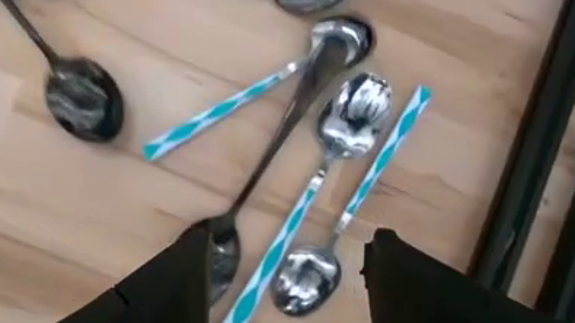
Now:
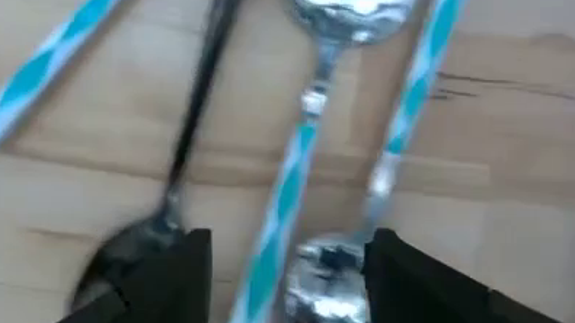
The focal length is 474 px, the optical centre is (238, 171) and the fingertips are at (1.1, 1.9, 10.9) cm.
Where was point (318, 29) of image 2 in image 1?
[328, 146]
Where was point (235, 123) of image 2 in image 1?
[276, 181]
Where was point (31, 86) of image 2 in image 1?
[183, 135]
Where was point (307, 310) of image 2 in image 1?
[285, 290]
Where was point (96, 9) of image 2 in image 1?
[225, 108]
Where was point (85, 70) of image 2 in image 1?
[207, 134]
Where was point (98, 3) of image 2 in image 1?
[227, 106]
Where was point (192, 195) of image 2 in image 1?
[245, 211]
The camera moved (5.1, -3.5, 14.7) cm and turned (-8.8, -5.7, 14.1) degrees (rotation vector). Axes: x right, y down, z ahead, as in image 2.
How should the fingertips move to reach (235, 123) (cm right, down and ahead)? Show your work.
In image 1: (276, 181)
Lens distortion: small
With the camera's turn undone = (276, 181) rotated by (8.8, 5.7, -14.1) degrees = (317, 92)
Parallax in x = 317 - 235 = 82 px
Pixels from centre = 317 - 238 = 79 px
Depth = (focal length * move right - pixels from centre * move ahead) / parallax = (474 * 5.1 - 79 * 14.7) / 82 = (2417.4 - 1161.3) / 82 = 1256.1 / 82 = 15.3 cm
Right of the camera = (x - centre x) * depth / focal length = (235 - 238) * 15.3 / 474 = -0.1 cm
Down from the camera = (y - centre y) * depth / focal length = (123 - 171) * 15.3 / 474 = -1.5 cm
From the fingertips = (right, down, depth) - fingertips = (-0.1, -1.5, 15.3) - (1.1, 1.9, 10.9) = (-1.2, -3.4, 4.4) cm
Would closing now pinch that exact spot? no
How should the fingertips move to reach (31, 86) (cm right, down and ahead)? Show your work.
In image 1: (183, 135)
Lens distortion: small
With the camera's turn undone = (183, 135) rotated by (8.8, 5.7, -14.1) degrees = (213, 71)
Parallax in x = 213 - 31 = 182 px
Pixels from centre = 213 - 238 = -25 px
Depth = (focal length * move right - pixels from centre * move ahead) / parallax = (474 * 5.1 - (-25) * 14.7) / 182 = (2417.4 - (-367.5)) / 182 = 2784.9 / 182 = 15.3 cm
Right of the camera = (x - centre x) * depth / focal length = (31 - 238) * 15.3 / 474 = -6.7 cm
Down from the camera = (y - centre y) * depth / focal length = (86 - 171) * 15.3 / 474 = -2.7 cm
From the fingertips = (right, down, depth) - fingertips = (-6.7, -2.7, 15.3) - (1.1, 1.9, 10.9) = (-7.8, -4.6, 4.4) cm
Would closing now pinch that exact spot? no
